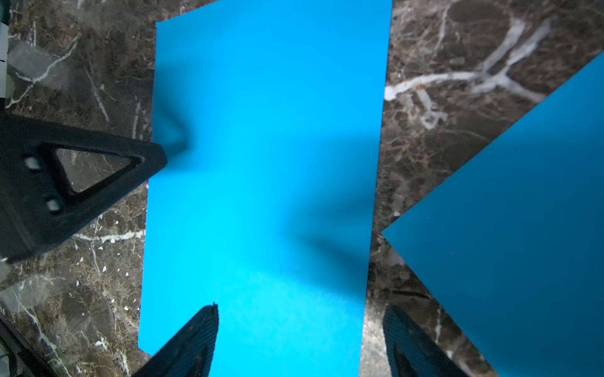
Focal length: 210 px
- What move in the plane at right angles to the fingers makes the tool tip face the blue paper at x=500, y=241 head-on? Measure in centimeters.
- The alignment correction needed for the blue paper at x=500, y=241 in the gripper's frame is 9.3 centimetres right and 2.6 centimetres up.
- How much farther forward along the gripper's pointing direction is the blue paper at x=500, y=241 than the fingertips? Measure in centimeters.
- The approach depth from the fingertips to the blue paper at x=500, y=241 is about 1.6 centimetres.
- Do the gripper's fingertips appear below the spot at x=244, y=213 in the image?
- Yes.
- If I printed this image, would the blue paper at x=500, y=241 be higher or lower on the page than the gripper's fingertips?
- The blue paper at x=500, y=241 is higher in the image.
